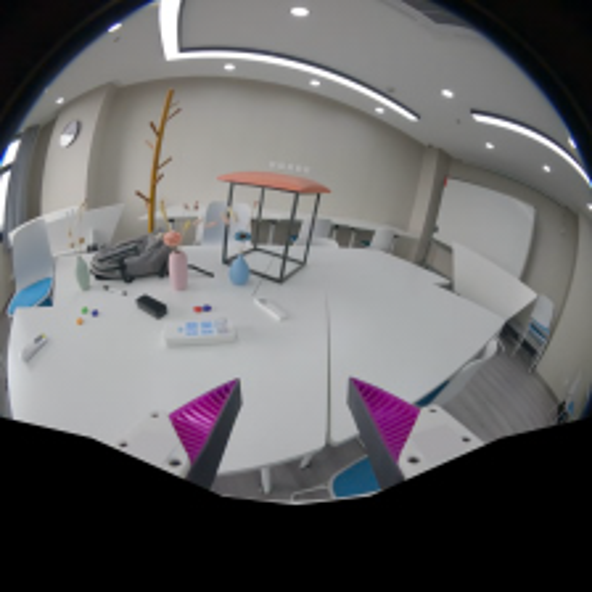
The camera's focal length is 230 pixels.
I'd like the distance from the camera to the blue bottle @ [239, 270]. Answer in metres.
Approximately 0.943 meters.
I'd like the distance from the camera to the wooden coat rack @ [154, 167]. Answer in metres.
Approximately 1.118 meters.
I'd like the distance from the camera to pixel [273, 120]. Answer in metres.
Approximately 2.498 meters.
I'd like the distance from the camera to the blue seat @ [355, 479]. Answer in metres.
Approximately 0.593 meters.
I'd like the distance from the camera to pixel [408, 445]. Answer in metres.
Approximately 0.072 meters.
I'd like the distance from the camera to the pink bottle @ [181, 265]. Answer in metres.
Approximately 0.809 meters.
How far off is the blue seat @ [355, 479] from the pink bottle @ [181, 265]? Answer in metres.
That's roughly 1.028 meters.
